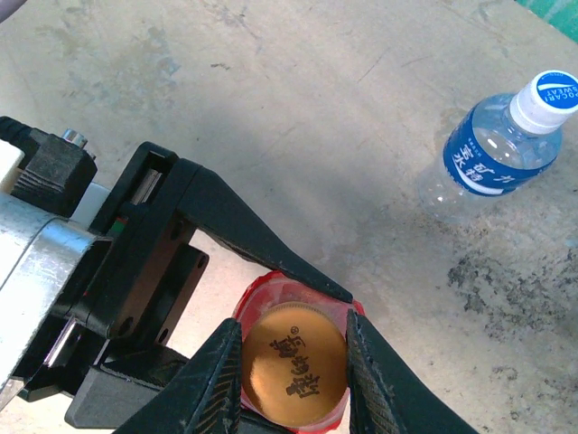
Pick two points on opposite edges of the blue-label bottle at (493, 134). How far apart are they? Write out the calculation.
True size ≈ 6.2 cm
Edges: (474, 107), (527, 181)
Size in the image = √((527 - 474)² + (181 - 107)²) = 91 px
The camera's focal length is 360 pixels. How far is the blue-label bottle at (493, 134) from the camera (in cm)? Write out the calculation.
Distance from the camera = focal length × true size / size in the image = 360 × 6.2 / 91 = 24.5 cm
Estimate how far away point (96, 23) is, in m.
0.42
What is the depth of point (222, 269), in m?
0.32
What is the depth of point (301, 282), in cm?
14.2
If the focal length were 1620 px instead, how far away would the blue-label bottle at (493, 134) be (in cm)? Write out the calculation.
Distance from the camera = focal length × true size / size in the image = 1620 × 6.2 / 91 = 110.4 cm
